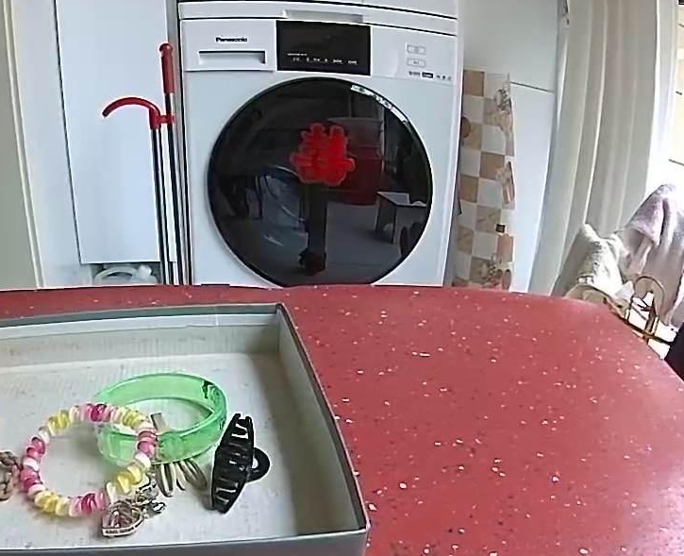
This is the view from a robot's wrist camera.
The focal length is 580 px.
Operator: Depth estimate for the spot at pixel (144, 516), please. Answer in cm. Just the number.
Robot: 22.4
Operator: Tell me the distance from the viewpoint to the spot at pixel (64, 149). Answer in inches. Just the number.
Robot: 46.4
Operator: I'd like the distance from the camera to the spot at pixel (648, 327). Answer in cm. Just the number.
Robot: 85.2
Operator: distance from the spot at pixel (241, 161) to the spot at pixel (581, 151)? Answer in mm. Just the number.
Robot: 730
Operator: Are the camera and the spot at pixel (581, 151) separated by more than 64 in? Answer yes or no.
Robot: No
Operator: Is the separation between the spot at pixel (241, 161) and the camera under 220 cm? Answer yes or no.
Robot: Yes
